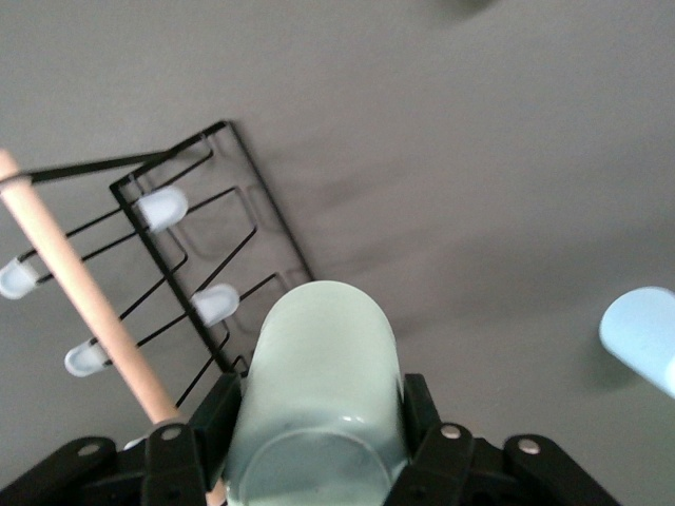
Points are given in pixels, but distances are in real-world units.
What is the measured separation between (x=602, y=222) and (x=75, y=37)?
487 millimetres

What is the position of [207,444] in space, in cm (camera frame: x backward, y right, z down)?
(-12.3, -4.0, 5.7)

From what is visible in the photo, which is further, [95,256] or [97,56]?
[95,256]

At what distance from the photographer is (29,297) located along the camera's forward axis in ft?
1.39

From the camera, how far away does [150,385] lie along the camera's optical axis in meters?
0.23

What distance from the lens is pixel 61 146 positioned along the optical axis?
37.5 centimetres

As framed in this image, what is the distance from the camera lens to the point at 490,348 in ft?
1.33

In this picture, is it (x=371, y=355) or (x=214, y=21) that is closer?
(x=371, y=355)

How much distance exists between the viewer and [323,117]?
35.2cm

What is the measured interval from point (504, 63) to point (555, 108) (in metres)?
0.06

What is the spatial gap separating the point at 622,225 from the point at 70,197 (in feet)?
1.68

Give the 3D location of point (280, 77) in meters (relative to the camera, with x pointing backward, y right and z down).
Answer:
(-0.345, -0.051, -0.150)

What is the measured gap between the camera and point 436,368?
41.6cm

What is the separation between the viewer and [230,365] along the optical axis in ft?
1.41

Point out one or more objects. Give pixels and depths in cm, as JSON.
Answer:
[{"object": "blue cup", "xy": [645, 336], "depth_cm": 33.6}, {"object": "mint cup", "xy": [316, 391], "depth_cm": 12.3}]

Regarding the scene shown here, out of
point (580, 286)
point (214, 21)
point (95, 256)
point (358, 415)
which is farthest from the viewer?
point (95, 256)

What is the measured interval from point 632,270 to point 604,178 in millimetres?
92

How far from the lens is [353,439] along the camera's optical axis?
11.7 centimetres
